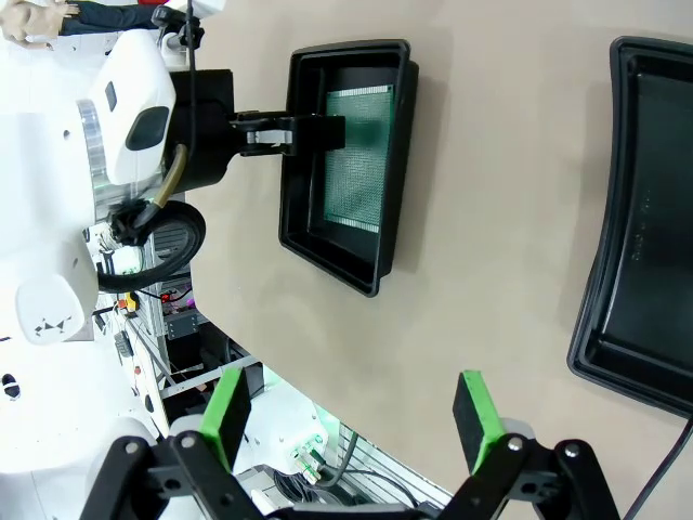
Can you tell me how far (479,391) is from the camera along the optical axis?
11.5 centimetres

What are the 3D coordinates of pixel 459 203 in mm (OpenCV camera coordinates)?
(75, -46, 261)

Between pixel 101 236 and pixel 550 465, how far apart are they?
7.580ft

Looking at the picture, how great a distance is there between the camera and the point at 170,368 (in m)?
2.307

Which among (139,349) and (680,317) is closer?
(680,317)

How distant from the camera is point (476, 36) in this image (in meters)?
0.219

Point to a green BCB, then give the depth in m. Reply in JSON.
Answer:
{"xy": [357, 157], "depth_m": 0.317}

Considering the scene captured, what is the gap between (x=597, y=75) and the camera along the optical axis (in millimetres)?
173

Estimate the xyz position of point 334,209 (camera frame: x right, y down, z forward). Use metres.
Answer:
(-0.015, -0.054, 0.350)

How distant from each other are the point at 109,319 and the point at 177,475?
95.11 inches

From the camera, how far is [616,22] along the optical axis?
153mm

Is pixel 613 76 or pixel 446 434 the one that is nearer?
pixel 613 76

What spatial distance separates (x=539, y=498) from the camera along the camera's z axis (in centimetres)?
8.4

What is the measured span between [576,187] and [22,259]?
12.88 inches

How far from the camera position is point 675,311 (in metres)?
0.167

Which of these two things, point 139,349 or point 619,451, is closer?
point 619,451

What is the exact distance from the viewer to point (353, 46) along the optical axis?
254 mm

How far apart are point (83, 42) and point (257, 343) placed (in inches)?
122.07
